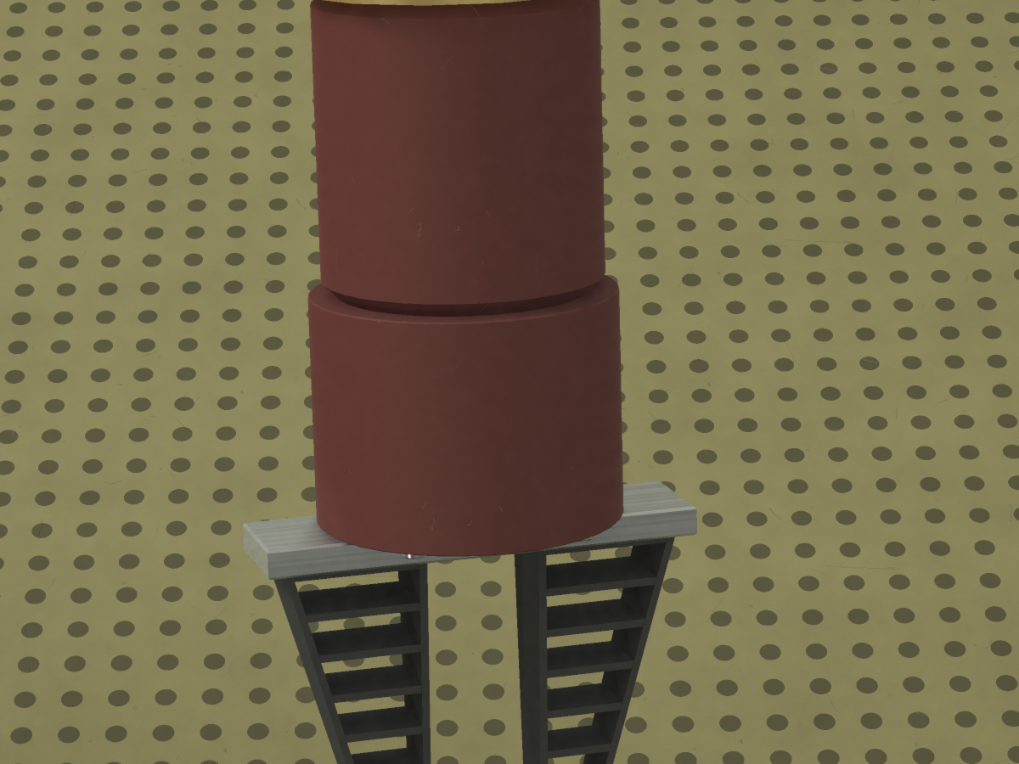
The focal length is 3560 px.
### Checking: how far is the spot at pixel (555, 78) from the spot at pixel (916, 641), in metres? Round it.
approx. 1.6 m

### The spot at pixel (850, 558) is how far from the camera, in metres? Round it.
approx. 2.3 m

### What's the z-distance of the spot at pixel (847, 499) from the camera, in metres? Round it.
approx. 2.4 m

